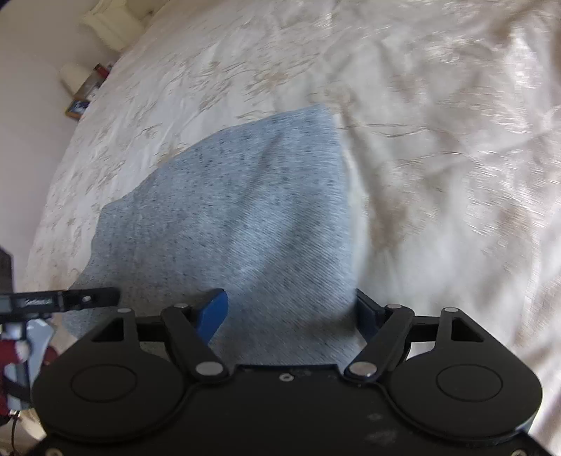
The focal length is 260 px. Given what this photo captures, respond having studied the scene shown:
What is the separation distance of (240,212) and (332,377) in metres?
0.138

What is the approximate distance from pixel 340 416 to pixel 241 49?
364mm

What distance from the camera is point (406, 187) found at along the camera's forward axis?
145 mm

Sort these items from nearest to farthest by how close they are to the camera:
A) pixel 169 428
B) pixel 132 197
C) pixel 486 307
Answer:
pixel 169 428, pixel 486 307, pixel 132 197

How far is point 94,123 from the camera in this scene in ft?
1.783

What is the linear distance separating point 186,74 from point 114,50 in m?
1.644

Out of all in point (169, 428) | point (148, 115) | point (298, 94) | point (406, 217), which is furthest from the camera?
point (148, 115)

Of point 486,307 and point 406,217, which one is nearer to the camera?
point 486,307

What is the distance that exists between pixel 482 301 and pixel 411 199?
7.3cm

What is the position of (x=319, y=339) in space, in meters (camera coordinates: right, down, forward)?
(0.017, 0.053, 0.122)

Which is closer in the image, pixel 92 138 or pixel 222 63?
pixel 222 63

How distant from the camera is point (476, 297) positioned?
0.110 metres

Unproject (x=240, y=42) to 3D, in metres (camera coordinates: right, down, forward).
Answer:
(-0.061, -0.258, 0.281)

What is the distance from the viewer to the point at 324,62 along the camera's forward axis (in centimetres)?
19.9

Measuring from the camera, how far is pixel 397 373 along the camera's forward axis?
53mm

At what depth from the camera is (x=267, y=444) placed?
3.6 centimetres

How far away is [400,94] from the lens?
6.44 inches

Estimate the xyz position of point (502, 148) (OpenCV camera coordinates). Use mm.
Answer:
(140, -55, 118)

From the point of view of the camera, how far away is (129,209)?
0.240 metres

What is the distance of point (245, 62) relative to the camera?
252 millimetres

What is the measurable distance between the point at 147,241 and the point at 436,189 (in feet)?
0.749

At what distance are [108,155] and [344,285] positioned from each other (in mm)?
415

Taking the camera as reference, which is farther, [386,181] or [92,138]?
[92,138]
